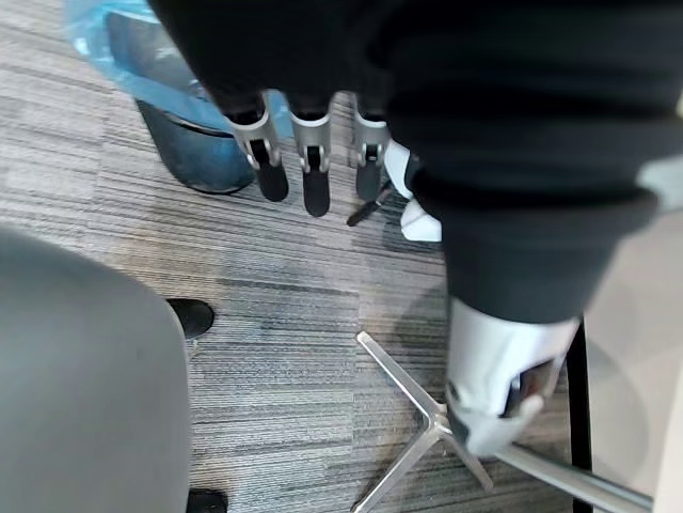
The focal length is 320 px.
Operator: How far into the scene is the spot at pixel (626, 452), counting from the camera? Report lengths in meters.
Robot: That's 0.703 meters.
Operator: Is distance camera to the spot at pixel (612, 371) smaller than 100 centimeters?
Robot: Yes.
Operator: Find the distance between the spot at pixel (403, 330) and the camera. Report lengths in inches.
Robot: Close to 26.8 inches.
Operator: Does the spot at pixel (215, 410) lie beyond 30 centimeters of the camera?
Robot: Yes.
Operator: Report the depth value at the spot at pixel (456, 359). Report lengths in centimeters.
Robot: Depth: 6.5 centimeters.
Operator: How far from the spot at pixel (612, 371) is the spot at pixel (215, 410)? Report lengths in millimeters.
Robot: That's roughly 861 millimeters.
